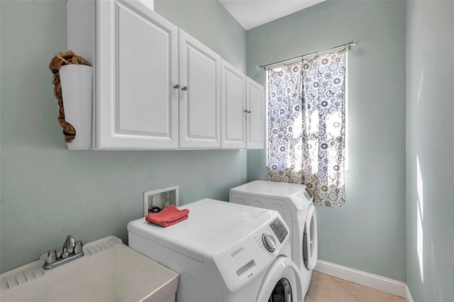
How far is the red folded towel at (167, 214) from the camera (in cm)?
119.2
